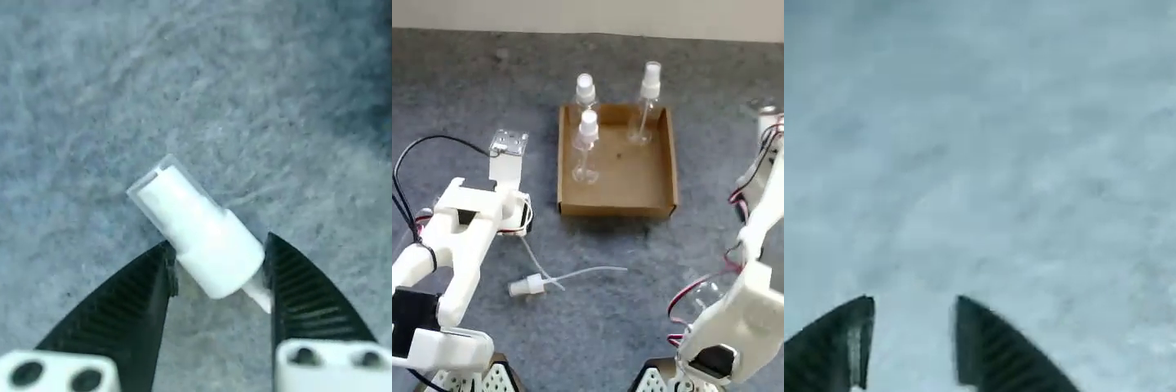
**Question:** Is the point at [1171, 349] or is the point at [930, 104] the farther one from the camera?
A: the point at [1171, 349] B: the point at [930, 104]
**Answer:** A

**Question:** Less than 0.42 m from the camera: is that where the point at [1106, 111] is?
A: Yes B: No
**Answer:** A

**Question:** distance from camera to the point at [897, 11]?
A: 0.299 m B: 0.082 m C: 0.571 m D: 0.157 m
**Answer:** D

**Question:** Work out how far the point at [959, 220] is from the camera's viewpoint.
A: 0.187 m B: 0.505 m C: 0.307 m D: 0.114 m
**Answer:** A

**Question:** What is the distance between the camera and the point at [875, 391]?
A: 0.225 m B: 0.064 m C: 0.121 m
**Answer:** A

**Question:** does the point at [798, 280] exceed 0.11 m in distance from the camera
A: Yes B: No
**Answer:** A

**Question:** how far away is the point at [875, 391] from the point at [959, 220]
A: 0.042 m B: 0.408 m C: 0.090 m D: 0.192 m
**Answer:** C

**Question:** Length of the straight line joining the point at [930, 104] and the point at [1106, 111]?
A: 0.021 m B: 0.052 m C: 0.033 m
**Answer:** B

